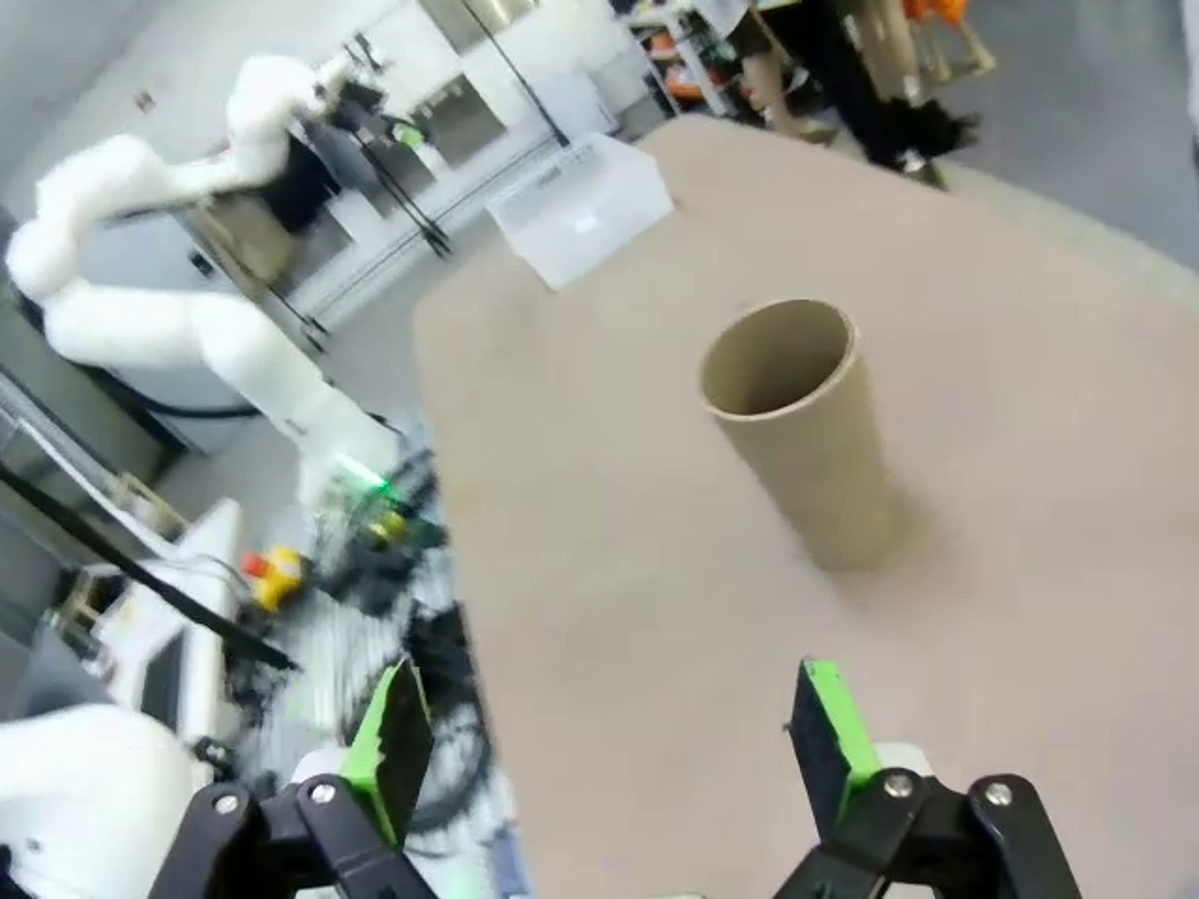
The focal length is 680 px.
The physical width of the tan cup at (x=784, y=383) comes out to 2.8 in.
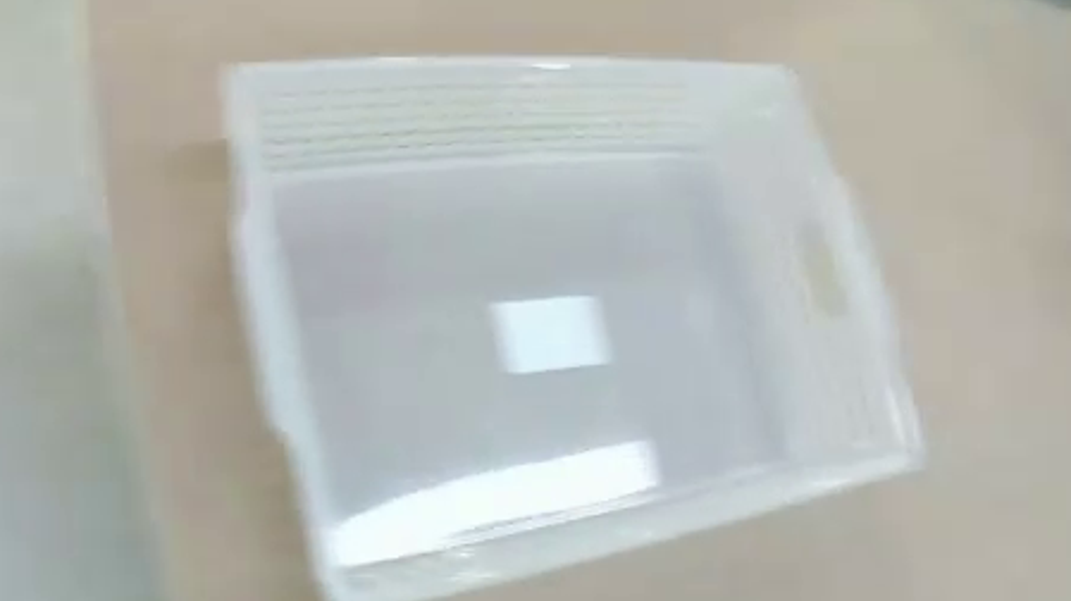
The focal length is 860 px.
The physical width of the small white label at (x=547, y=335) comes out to 1.3 in.
